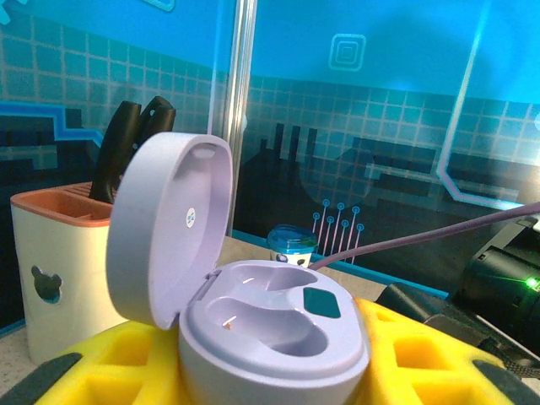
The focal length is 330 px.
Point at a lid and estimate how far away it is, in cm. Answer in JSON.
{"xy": [177, 228], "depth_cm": 7.9}
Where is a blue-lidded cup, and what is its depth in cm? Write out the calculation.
Position in the image: (293, 244)
Endpoints: (266, 239), (316, 250)
Span in pixels = √((316 − 266)² + (250 − 239)²) = 51 px
Actual span ≈ 9.2 cm
Distance from the camera = focal length × actual span ÷ span in pixels = 330 × 9.2 ÷ 51 = 59.5 cm
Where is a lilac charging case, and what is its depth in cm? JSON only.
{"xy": [256, 345], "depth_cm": 5.7}
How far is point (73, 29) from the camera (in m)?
0.459
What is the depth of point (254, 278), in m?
0.086
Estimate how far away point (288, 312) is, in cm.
6.8
